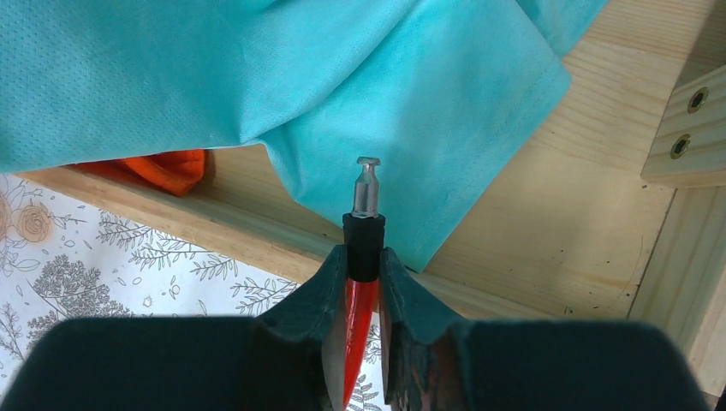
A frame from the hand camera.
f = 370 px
**Question:** Estimate depth: point <148, 312>.
(A) 17.6 inches
(B) 9.7 inches
**Answer:** (B) 9.7 inches

**Question:** I'd like the distance from the camera to point <264, 340>.
(A) 2.6 inches
(B) 1.5 inches
(C) 0.9 inches
**Answer:** (B) 1.5 inches

**Question:** What's the depth to point <457, 253>?
(A) 14.7 inches
(B) 27.3 inches
(C) 7.9 inches
**Answer:** (C) 7.9 inches

